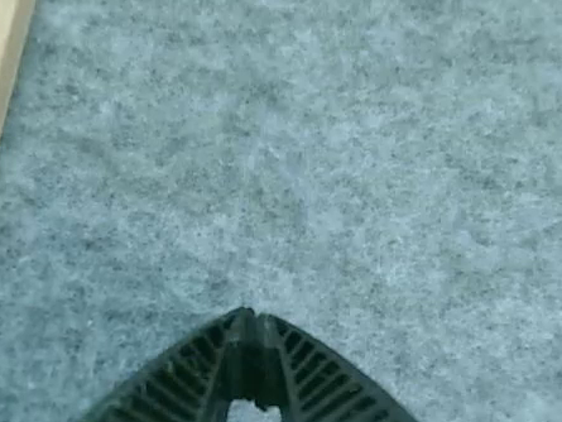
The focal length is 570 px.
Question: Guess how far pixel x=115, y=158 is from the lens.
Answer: approximately 159 millimetres

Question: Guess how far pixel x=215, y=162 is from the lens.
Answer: approximately 159 millimetres

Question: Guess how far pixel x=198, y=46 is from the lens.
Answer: approximately 170 millimetres

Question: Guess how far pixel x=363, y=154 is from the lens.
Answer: approximately 160 millimetres

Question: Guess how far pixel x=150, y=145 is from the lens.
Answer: approximately 160 millimetres

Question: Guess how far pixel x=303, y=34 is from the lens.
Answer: approximately 172 millimetres

